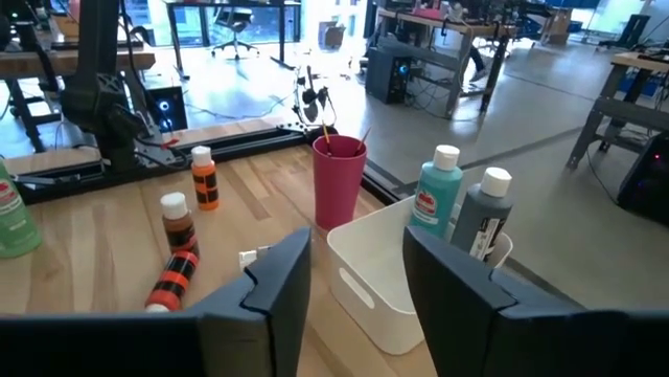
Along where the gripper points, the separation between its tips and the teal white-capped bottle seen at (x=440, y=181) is 284 mm.
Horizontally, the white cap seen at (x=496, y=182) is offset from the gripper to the right.
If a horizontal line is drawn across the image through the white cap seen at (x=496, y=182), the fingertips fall below it.
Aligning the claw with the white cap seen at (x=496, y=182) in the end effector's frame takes 161 mm right and 67 mm down.
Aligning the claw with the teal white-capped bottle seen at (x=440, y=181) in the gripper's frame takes 117 mm right and 83 mm down.
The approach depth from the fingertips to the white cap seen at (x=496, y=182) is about 239 mm.
